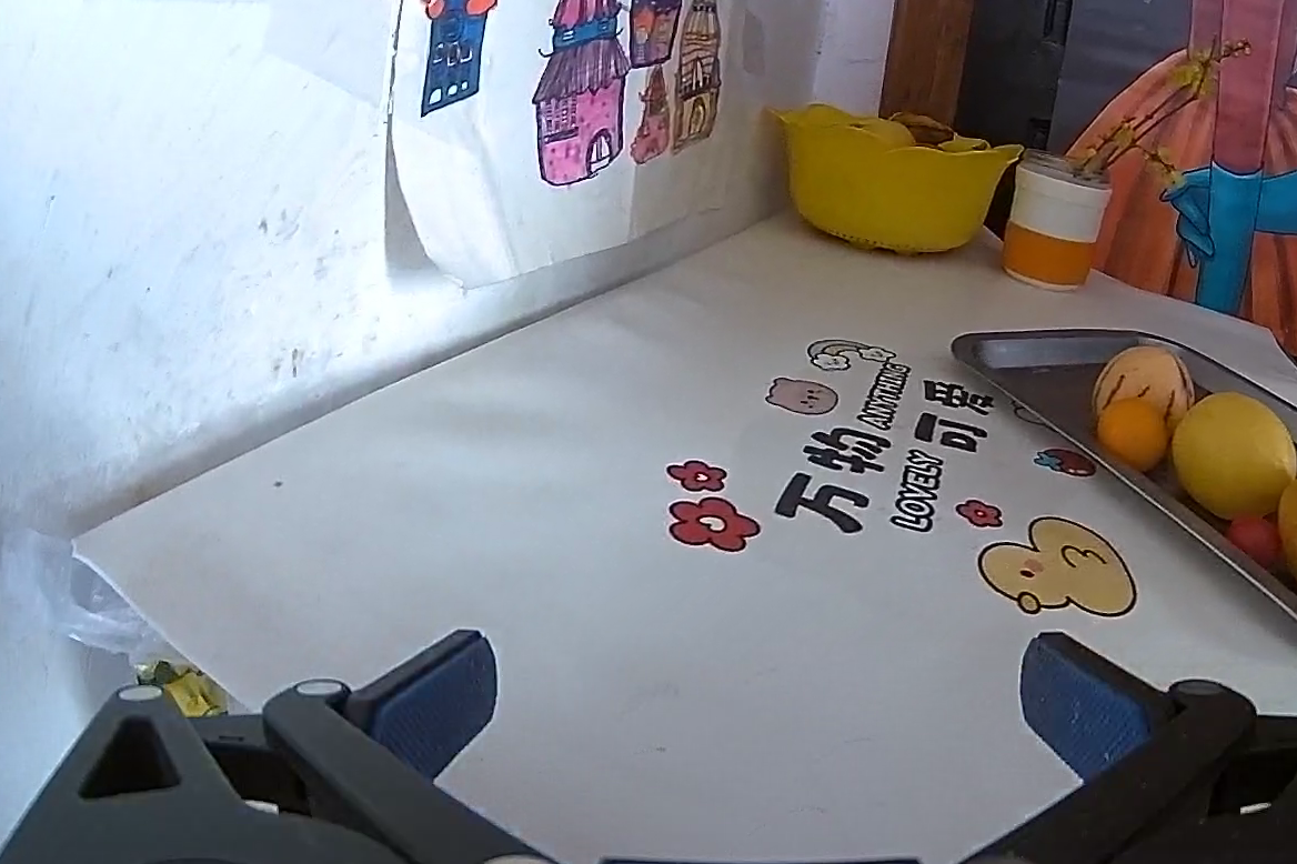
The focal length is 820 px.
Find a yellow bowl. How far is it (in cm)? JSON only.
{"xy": [860, 178], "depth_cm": 60.6}
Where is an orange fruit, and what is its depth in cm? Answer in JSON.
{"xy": [1130, 428], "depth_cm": 34.2}
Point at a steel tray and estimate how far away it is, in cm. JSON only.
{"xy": [1051, 373], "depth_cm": 46.0}
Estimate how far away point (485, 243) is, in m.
0.31
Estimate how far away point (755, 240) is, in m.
0.63
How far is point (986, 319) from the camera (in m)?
0.54
